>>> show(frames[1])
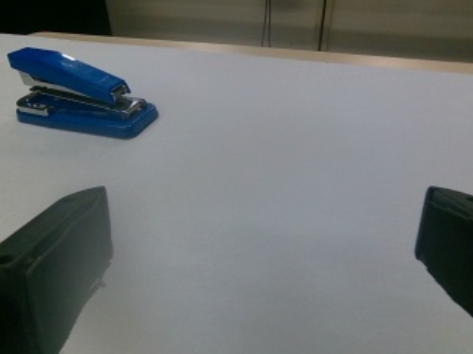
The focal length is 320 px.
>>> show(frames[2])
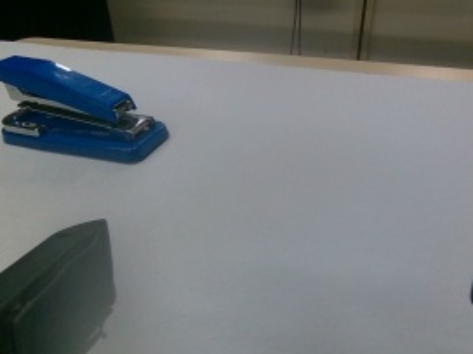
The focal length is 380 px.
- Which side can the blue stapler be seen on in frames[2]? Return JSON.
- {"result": "left"}
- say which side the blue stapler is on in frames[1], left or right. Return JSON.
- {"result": "left"}
